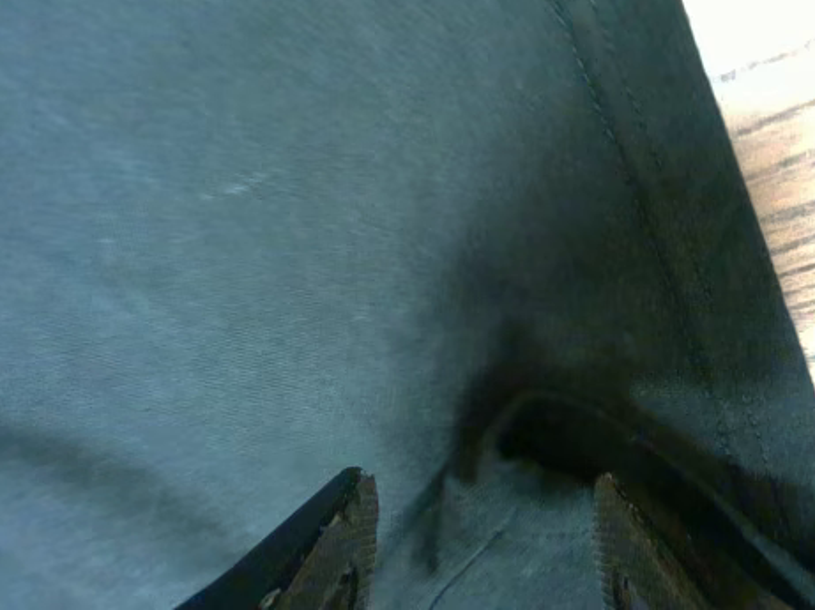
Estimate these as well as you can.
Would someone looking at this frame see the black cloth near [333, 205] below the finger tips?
No.
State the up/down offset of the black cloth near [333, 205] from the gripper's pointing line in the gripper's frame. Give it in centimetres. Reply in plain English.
Estimate: 3.6 centimeters up.
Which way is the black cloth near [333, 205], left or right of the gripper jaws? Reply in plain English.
Left.
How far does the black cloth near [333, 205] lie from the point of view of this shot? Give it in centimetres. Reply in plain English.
The depth is 12.2 centimeters.
